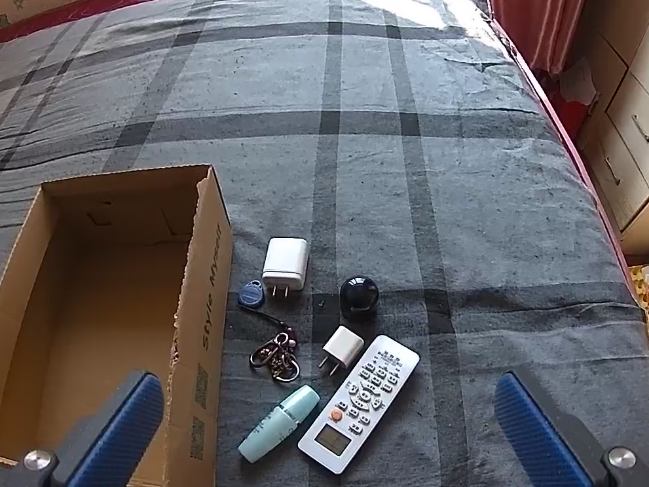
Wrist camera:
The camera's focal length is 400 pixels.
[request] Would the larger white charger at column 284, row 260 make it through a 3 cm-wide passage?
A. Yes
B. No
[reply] B.
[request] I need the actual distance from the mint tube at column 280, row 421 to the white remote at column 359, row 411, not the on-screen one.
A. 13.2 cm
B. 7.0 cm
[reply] B.
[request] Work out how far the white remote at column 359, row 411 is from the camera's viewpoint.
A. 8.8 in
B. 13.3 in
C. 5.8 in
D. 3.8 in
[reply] B.
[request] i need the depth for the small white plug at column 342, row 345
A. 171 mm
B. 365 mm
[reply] B.
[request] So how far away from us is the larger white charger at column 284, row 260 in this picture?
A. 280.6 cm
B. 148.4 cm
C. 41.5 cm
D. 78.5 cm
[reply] C.
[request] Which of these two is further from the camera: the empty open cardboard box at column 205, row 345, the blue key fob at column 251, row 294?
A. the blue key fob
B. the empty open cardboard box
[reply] A.
